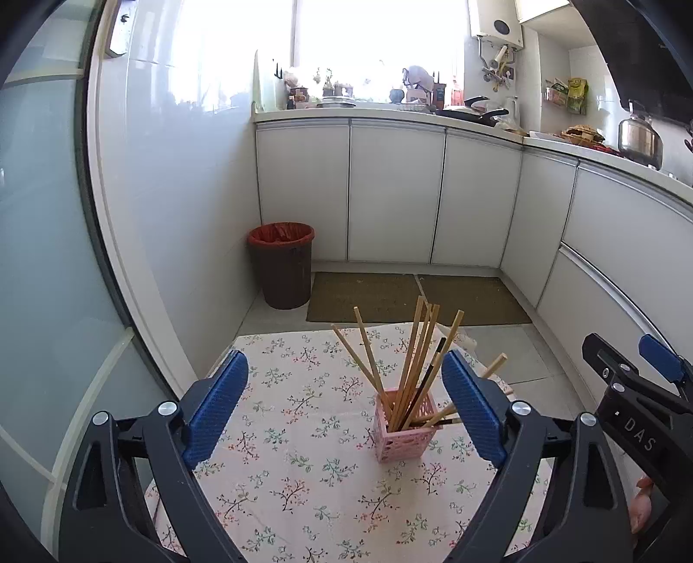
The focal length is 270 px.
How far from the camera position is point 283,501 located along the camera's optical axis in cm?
26.9

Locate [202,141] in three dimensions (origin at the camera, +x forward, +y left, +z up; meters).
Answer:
(0.592, 0.405, 0.396)

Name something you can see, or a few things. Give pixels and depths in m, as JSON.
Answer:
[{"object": "floral tablecloth", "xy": [303, 477], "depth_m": 0.307}, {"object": "pink lattice holder", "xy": [405, 438], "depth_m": 0.292}, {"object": "red liner", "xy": [281, 232], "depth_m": 1.115}]

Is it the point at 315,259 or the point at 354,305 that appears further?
the point at 315,259

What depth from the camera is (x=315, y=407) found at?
41.8 centimetres

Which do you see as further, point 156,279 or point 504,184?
point 504,184

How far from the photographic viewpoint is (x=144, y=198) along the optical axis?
0.413m

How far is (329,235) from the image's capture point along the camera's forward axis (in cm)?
120.4

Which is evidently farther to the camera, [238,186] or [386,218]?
[386,218]

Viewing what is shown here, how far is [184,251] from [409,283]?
992 mm

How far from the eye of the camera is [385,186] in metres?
1.071

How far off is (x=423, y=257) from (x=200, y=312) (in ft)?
3.263

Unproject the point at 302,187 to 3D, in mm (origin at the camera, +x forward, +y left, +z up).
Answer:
(1085, 187, 409)

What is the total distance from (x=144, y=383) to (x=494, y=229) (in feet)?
4.602

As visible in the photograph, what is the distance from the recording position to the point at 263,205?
113.0 cm

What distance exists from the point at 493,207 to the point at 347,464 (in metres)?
1.201

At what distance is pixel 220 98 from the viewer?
2.049 ft

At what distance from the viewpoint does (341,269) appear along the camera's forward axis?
51.56 inches
